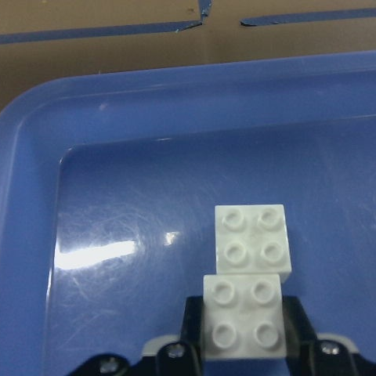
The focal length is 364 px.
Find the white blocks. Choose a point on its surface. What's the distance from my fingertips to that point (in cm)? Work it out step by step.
Where the fingertips would meet: at (242, 319), depth ~ 16.0 cm
White blocks: at (250, 239), depth ~ 15.9 cm
Ahead = object depth - fingertip depth = 15.9 - 16.0 = -0.1 cm
Right of the fingertips ~ 0.3 cm
Down from the fingertips ~ -3.5 cm
Distance = sqrt(ahead**2 + right**2 + down**2) = sqrt((-0.1)**2 + 0.3**2 + (-3.5)**2) = 3.5 cm
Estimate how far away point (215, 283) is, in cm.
14.8
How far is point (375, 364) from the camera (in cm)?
11.0
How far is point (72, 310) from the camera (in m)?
0.164
